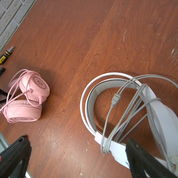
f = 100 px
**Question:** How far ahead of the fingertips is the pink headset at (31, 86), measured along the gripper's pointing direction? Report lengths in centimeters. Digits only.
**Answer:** 20.9

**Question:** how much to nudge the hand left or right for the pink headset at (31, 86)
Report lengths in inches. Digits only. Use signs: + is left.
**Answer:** +5.2

